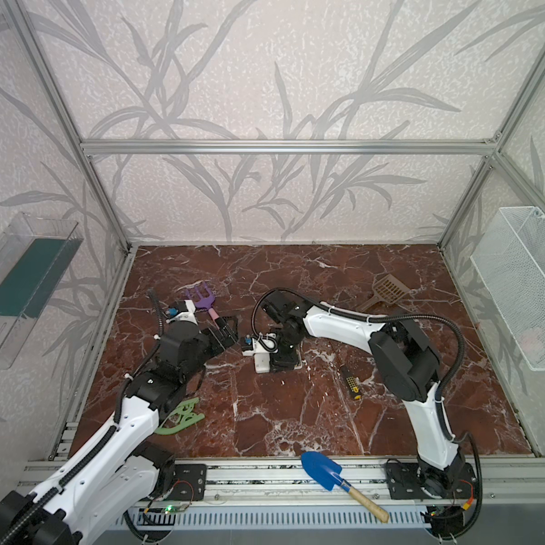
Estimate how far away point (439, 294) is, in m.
1.114
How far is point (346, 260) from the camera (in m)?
1.207
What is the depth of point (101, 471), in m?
0.462
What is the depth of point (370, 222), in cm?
123.2
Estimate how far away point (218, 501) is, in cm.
73.5
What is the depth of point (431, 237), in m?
1.281
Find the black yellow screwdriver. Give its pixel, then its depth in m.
(351, 382), 0.888 m
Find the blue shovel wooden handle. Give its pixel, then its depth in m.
(326, 471), 0.769 m
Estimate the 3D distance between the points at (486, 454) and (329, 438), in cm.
37.7
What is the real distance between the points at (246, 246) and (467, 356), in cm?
79.7
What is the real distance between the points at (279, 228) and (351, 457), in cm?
77.0
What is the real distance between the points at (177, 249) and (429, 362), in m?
0.948
